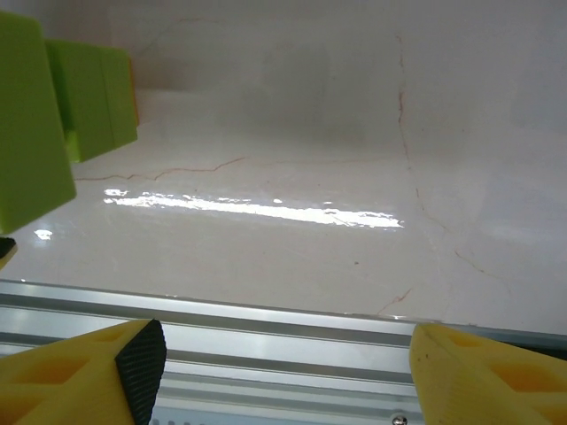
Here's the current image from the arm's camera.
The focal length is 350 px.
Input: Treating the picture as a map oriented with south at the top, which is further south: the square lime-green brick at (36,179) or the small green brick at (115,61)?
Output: the small green brick
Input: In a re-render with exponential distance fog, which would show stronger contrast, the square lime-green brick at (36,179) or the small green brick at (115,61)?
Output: the square lime-green brick
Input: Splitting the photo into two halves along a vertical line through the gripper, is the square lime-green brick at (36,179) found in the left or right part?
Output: left
